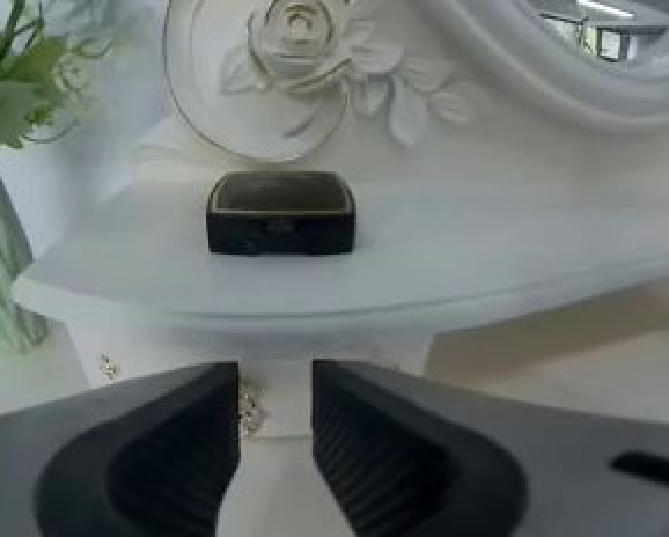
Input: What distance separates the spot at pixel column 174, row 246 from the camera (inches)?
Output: 6 inches.
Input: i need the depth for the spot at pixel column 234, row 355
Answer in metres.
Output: 0.12 metres.
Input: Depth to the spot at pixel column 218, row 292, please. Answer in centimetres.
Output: 12 centimetres.
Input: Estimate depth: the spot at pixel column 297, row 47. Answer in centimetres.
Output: 16 centimetres.
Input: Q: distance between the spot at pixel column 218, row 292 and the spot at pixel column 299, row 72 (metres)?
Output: 0.13 metres.
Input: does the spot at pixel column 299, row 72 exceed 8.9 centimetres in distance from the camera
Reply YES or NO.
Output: YES.
